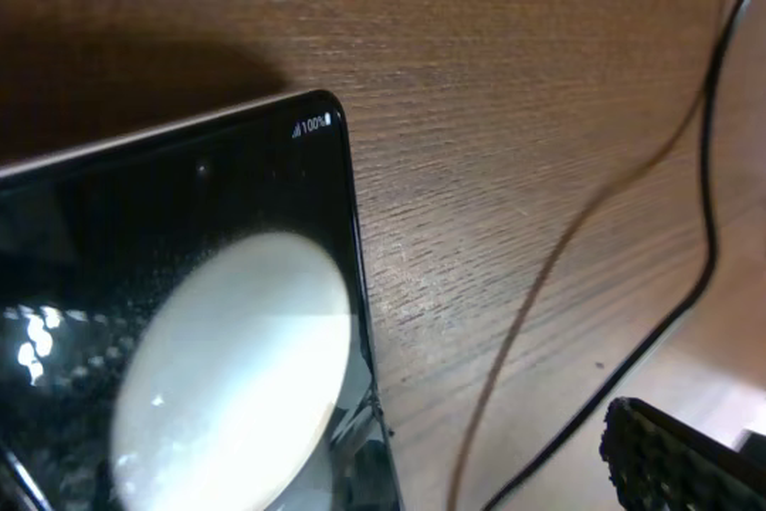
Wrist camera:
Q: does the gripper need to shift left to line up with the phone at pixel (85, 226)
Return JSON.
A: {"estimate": true}
